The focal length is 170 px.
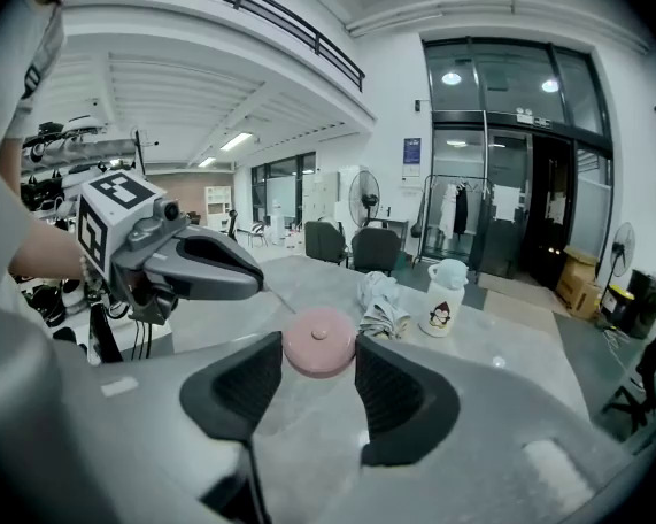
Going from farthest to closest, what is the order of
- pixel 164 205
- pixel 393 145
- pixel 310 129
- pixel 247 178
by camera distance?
pixel 247 178 > pixel 310 129 > pixel 393 145 > pixel 164 205

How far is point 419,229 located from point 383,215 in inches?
28.19

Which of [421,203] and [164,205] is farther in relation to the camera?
[421,203]

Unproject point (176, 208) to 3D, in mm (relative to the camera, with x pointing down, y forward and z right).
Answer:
(-53, 137, -156)

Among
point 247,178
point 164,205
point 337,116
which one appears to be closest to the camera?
point 164,205

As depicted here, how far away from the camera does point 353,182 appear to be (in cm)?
278.6

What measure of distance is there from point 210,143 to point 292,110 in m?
2.003

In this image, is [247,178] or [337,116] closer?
[337,116]

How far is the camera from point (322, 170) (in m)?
3.496

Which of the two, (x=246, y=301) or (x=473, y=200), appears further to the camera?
(x=473, y=200)

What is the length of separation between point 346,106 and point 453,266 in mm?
2769

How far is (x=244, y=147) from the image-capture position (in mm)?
3839

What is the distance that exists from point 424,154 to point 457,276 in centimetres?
295.7

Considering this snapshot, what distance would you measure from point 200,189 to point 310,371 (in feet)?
21.127

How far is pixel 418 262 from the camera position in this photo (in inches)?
117.11

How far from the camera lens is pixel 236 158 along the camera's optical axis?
14.671 feet

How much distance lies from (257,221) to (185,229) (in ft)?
18.300

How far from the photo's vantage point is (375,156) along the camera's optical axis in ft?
9.107

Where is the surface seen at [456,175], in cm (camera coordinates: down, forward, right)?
(-140.8, 233.6, 217.1)

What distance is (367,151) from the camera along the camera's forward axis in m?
2.825

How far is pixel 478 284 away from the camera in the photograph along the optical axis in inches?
83.22

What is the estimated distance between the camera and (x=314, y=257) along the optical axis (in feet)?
5.811

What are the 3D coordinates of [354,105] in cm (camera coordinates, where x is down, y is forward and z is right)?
(-238.2, 205.6, 43.7)
